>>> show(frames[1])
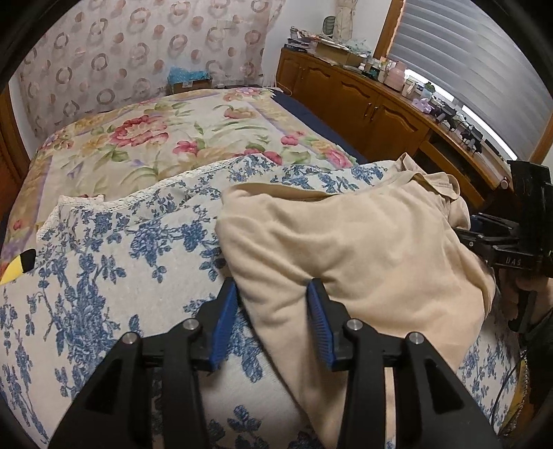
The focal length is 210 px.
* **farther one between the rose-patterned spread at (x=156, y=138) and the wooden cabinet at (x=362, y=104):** the wooden cabinet
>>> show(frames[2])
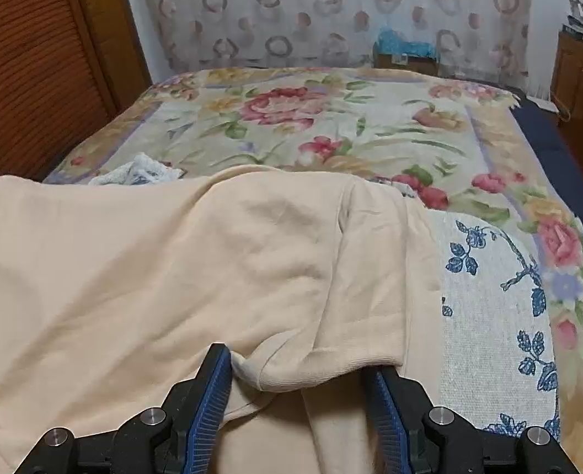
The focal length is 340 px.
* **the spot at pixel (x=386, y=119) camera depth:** 85.1 cm
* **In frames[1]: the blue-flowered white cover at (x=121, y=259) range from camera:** 12.1 cm
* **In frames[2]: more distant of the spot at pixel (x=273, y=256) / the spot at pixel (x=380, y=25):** the spot at pixel (x=380, y=25)
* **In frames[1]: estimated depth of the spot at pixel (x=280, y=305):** 11.0 cm
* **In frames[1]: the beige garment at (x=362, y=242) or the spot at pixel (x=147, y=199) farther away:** the spot at pixel (x=147, y=199)
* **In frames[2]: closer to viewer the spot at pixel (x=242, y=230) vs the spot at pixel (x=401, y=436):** the spot at pixel (x=401, y=436)
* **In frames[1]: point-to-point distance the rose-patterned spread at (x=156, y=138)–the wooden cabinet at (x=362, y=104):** 124.0 cm
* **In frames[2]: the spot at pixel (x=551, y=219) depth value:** 52.1 cm
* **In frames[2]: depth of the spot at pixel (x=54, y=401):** 11.8 cm
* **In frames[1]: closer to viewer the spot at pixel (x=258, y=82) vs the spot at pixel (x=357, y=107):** the spot at pixel (x=357, y=107)
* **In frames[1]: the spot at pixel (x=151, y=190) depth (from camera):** 49.3 cm
